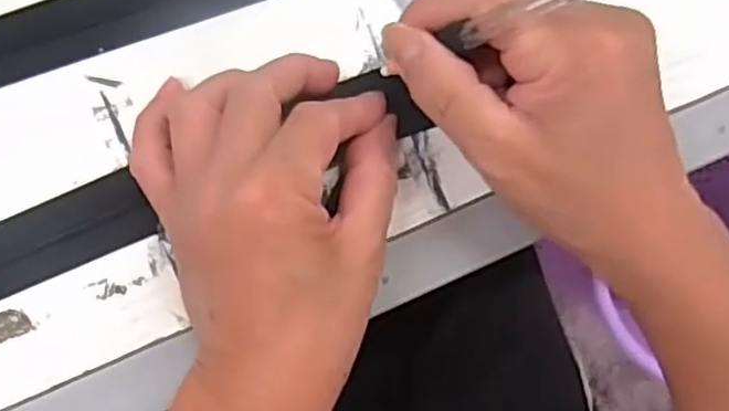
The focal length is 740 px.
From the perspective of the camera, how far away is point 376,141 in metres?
0.30

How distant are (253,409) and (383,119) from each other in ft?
0.41

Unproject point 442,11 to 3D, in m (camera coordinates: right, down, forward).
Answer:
(0.025, -0.070, 0.278)

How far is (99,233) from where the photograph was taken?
29.6cm

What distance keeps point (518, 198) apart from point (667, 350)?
0.09 m

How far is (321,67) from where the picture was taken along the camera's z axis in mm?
298

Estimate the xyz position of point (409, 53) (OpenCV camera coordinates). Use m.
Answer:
(0.014, -0.056, 0.280)

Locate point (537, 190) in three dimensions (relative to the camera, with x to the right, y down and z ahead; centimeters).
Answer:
(5.7, -0.5, 27.6)

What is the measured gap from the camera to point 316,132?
0.27 metres

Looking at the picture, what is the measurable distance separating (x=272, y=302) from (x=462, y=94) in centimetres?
9.7

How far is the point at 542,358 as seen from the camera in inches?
17.12

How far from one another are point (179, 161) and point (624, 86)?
0.501 ft

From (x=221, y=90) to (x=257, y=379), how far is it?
0.354 ft

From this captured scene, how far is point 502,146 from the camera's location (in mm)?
270

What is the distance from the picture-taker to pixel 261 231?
0.790ft

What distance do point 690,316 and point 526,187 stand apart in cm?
7.3

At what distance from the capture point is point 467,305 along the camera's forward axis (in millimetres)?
429

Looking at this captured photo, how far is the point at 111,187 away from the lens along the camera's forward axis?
296mm
